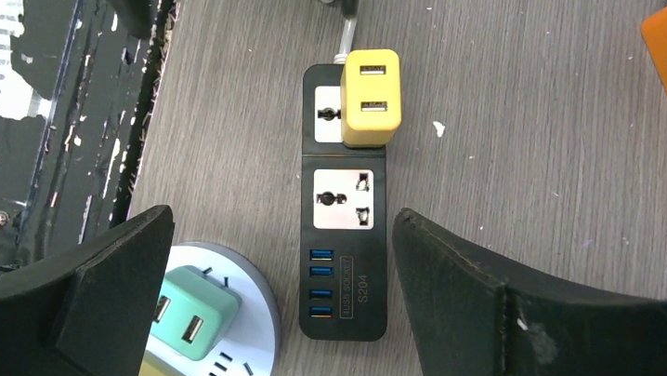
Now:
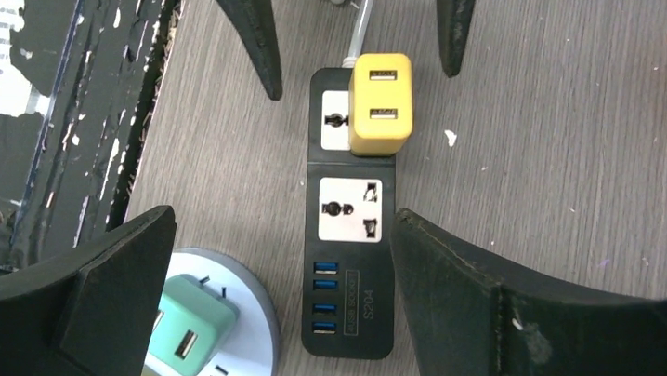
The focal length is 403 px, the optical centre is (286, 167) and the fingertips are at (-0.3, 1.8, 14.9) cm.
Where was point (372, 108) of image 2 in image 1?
[363, 101]
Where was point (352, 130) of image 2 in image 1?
[344, 123]
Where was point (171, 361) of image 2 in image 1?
[178, 345]
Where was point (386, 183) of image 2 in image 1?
[378, 173]
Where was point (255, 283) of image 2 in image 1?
[256, 273]
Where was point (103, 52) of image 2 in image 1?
[102, 55]
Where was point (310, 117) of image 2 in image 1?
[304, 112]
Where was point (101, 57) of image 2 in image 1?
[100, 60]
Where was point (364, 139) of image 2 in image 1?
[356, 131]
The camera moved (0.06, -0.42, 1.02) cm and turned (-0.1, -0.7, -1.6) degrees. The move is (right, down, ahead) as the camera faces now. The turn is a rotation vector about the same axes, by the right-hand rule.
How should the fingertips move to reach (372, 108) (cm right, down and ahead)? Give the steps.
Match in image 1: (363, 101)
Lens distortion: small
Without the rotation = (363, 101) rotated by (0.1, 0.7, 1.6) degrees = (370, 102)
Disparity in y = 102 - 108 = -6 px, too small to triangulate
Estimated depth: about 17.8 cm
Right of the camera = (x - centre x) * depth / focal length = (372 - 286) * 17.8 / 403 = 3.8 cm
Down from the camera = (y - centre y) * depth / focal length = (108 - 167) * 17.8 / 403 = -2.6 cm
Offset = (right, down, depth) - fingertips = (3.8, -2.6, 17.8) - (-0.3, 1.8, 14.9) = (4.1, -4.4, 2.9) cm
Between the fingers? no
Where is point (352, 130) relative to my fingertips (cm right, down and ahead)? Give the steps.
Match in image 1: (344, 123)
Lens distortion: small
Without the rotation = (344, 123) rotated by (0.1, 0.7, 1.6) degrees = (350, 124)
Disparity in y = 124 - 130 = -6 px, too small to triangulate
Estimated depth: about 18.9 cm
Right of the camera = (x - centre x) * depth / focal length = (352 - 286) * 18.9 / 403 = 3.1 cm
Down from the camera = (y - centre y) * depth / focal length = (130 - 167) * 18.9 / 403 = -1.7 cm
Offset = (right, down, depth) - fingertips = (3.1, -1.7, 18.9) - (-0.3, 1.8, 14.9) = (3.4, -3.5, 4.0) cm
Between the fingers? no
